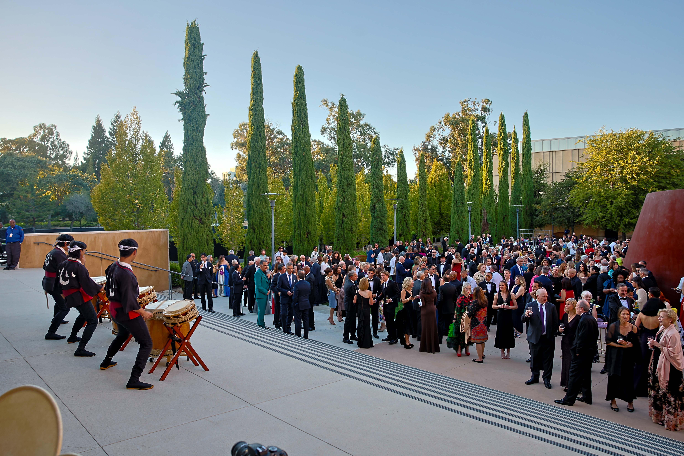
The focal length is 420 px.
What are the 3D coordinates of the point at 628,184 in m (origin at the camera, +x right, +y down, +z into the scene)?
(22.66, -3.44, 33.22)

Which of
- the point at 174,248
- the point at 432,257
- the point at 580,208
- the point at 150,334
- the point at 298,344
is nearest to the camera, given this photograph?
the point at 150,334

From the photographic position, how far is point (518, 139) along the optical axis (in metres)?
50.9

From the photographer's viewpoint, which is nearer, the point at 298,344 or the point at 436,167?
the point at 298,344

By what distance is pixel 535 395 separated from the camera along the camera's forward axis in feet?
23.2

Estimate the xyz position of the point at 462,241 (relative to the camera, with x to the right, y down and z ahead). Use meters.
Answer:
(10.90, 1.18, 38.06)

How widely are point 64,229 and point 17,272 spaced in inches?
893

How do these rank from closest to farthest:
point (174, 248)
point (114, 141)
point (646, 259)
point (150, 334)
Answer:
point (150, 334), point (646, 259), point (174, 248), point (114, 141)

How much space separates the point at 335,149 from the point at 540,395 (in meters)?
47.2

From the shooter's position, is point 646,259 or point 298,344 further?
point 646,259

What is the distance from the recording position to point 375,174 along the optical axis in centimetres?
3058

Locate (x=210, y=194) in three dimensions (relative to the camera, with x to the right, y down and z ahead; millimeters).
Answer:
(-7389, -1854, 23609)

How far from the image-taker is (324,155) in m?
52.2

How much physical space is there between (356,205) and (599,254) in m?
15.3

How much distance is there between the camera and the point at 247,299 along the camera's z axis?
14.8 metres

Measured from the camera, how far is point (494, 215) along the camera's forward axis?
42.8m

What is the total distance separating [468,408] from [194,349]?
4023 mm

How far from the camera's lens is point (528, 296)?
9.65 meters

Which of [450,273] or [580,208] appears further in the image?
[580,208]

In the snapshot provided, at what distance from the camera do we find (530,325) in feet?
25.2

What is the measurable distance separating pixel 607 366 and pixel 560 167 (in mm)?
49094

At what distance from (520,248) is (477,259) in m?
3.49

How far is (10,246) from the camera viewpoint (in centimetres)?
1449
